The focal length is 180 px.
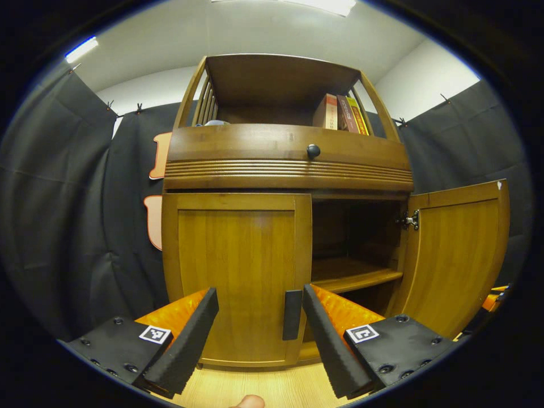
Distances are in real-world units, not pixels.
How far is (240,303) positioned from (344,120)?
637 millimetres

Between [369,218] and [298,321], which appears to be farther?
[369,218]

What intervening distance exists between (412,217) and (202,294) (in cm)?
42.4

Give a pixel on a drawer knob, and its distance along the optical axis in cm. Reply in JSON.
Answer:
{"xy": [313, 151], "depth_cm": 30.5}

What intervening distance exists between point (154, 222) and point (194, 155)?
23.63 inches

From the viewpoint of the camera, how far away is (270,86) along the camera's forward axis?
0.60 metres

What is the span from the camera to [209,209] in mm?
295

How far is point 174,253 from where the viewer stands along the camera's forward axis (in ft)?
0.91

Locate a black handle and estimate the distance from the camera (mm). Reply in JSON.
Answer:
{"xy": [292, 314], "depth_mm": 270}

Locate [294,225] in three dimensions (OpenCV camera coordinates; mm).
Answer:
(39, 42, 313)

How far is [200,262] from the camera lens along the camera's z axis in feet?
0.94

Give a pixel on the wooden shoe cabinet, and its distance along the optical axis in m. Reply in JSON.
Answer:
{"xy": [288, 164], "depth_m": 0.313}

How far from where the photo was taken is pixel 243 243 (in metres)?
0.30

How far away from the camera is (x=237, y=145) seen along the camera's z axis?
0.31 metres

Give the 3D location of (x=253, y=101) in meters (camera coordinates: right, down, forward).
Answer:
(-0.074, -0.530, 0.697)

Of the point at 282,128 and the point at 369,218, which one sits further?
the point at 369,218

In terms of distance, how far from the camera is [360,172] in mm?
325

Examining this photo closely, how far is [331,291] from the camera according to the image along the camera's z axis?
12.36 inches

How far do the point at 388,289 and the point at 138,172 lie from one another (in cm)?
117.6
